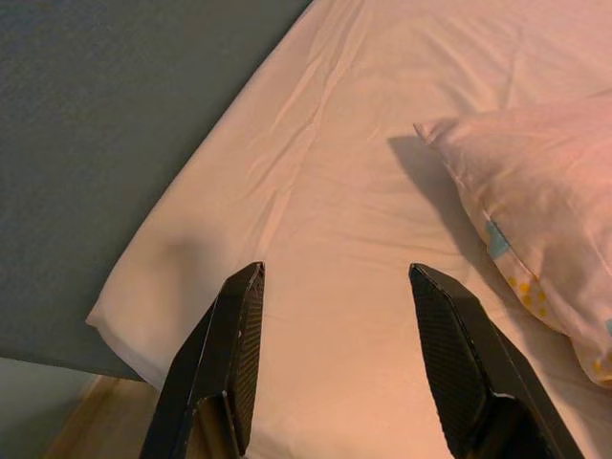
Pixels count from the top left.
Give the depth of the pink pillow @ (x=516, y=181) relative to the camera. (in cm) 32.9 centimeters
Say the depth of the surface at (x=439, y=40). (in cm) 60.0 centimeters
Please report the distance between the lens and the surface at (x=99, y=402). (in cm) 80.2 centimeters
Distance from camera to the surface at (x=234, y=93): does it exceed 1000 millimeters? no
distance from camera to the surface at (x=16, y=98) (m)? 0.301 meters
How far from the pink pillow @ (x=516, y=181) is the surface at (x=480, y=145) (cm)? 5.2 centimeters
